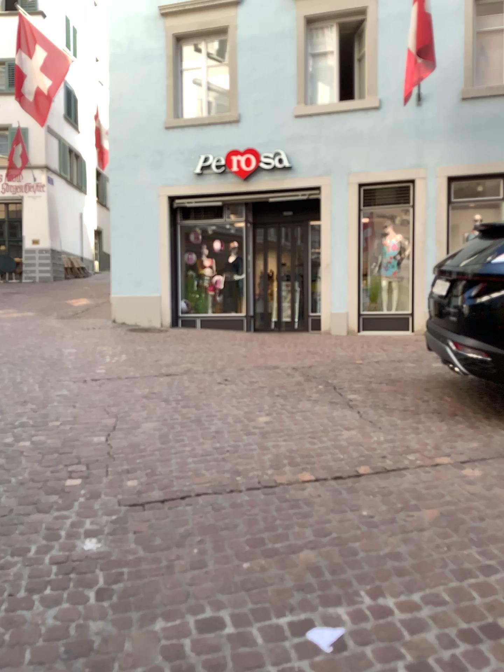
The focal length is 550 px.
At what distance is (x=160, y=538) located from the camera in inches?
104

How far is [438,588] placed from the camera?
2.21 m

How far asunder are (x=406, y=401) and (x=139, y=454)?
241 cm

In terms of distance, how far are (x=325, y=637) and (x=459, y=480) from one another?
1619 mm

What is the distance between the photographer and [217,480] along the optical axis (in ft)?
10.8

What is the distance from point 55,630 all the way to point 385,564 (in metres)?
1.35

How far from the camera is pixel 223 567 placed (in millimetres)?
2398

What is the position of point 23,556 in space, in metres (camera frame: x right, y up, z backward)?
(-1.02, -0.99, -2.47)

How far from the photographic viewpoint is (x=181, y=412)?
4566 mm

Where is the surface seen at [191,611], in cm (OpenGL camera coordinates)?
(-23, -105, -210)

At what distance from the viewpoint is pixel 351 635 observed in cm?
196

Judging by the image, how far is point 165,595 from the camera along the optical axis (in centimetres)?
220

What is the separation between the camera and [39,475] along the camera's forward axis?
334 centimetres

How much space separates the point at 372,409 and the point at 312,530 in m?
2.08

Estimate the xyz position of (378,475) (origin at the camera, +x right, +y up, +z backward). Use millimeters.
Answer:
(750, -847, -3328)

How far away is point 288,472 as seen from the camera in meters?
3.40
